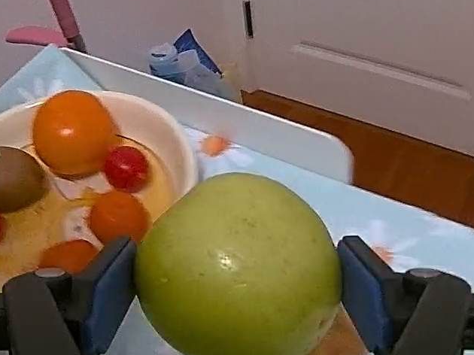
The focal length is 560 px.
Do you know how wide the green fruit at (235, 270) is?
4.7 centimeters
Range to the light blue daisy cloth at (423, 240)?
32.6 centimeters
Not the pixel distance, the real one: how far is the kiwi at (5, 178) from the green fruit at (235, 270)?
29.0 centimeters
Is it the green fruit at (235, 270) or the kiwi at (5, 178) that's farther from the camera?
the kiwi
